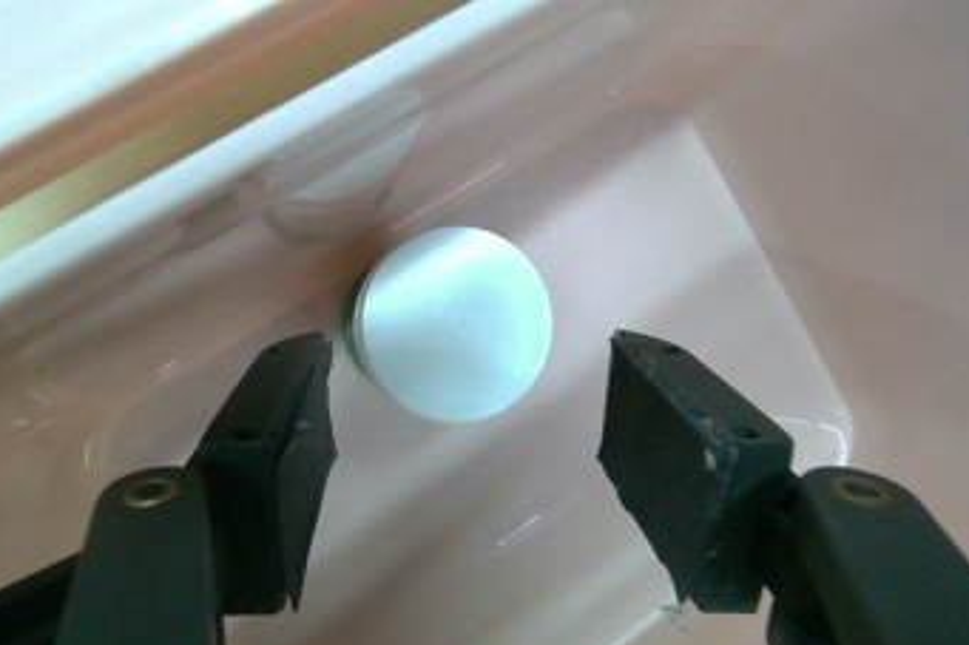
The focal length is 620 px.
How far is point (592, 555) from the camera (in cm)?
19.1
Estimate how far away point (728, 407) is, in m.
0.077
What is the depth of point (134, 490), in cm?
6.7
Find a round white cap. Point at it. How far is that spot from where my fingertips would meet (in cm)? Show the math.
Where the fingertips would meet: pixel (462, 382), depth ≈ 11.4 cm
Round white cap: pixel (453, 325), depth ≈ 12.4 cm
Forward = object depth − fingertip depth = 12.4 − 11.4 = 1.0 cm
Right of the fingertips ≈ -0.1 cm
Down from the fingertips ≈ -1.1 cm
Distance = √(forward² + right² + down²) = √(1.0² + (-0.1)² + (-1.1)²) = 1.5 cm
